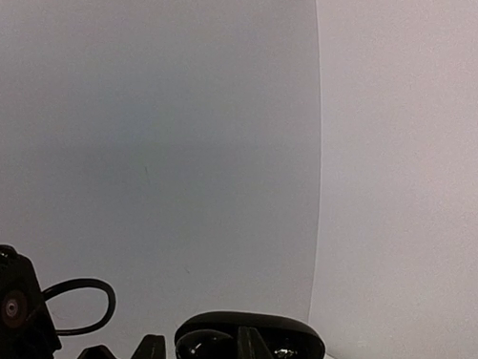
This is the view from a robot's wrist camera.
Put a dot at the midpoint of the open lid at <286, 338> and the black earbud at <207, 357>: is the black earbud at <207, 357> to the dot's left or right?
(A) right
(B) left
(B)
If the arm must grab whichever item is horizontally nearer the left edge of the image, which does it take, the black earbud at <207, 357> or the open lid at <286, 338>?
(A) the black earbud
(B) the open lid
(A)
